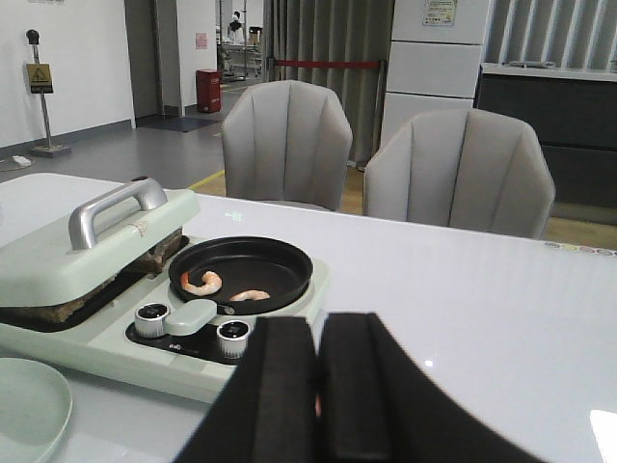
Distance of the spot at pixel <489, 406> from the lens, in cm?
Roughly 47.0 cm from the viewpoint.
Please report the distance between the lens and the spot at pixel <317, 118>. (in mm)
The depth is 1796 mm.
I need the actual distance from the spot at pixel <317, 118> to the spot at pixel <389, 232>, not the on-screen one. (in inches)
Roughly 40.1 in in a straight line.
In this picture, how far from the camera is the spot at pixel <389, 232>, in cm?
Roughly 87.0 cm.
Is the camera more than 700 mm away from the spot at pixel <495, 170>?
Yes.
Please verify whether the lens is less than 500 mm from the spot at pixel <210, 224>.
No.
